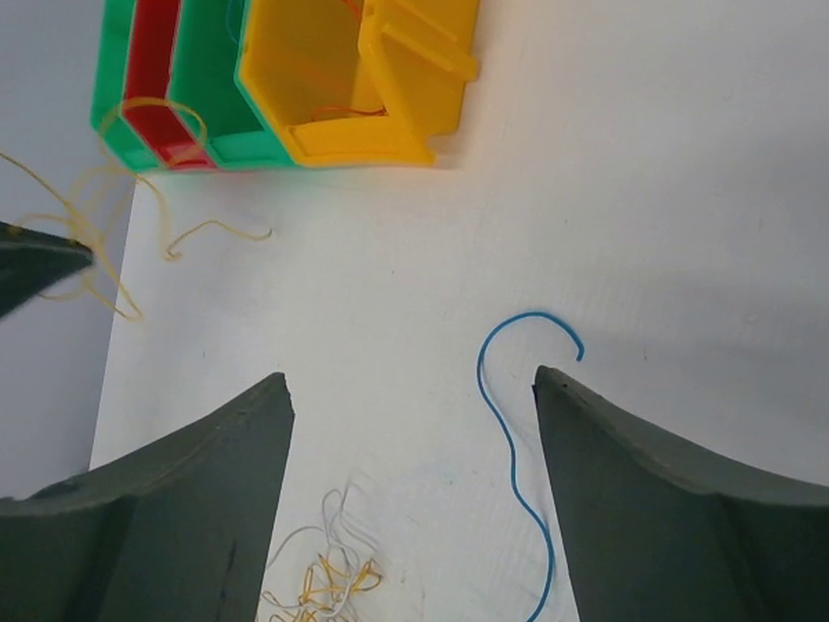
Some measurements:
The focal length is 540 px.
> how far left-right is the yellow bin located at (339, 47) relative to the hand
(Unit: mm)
left 50mm
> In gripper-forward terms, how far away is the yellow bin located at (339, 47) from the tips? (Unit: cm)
approximately 27.0cm
